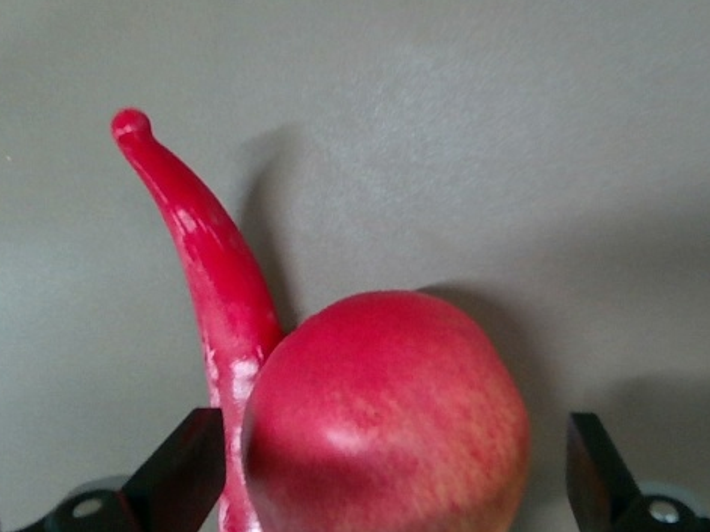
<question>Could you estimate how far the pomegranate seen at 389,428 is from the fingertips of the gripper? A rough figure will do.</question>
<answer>Close to 39 mm.</answer>
